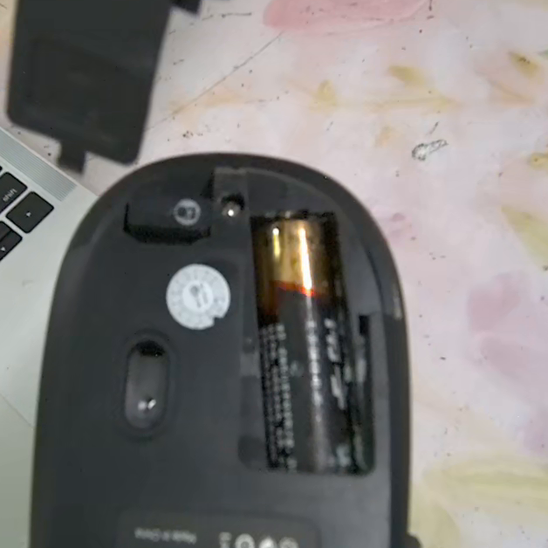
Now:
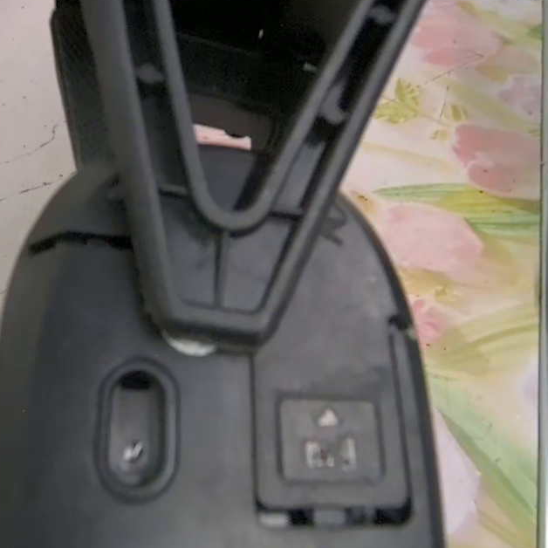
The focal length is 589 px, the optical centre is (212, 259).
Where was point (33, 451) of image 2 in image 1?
moved
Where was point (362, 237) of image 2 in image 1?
moved
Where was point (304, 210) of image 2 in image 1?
moved
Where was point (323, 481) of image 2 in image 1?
moved
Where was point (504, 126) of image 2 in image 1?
out of view
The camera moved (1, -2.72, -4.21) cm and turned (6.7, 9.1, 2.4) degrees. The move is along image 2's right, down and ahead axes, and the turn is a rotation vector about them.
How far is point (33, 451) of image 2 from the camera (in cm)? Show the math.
Same point in image 1: it moved, so can't triangulate
Depth by eye: about 6.4 cm
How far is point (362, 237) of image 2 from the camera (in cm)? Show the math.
Same point in image 1: it moved, so can't triangulate
Depth by eye: about 7.9 cm
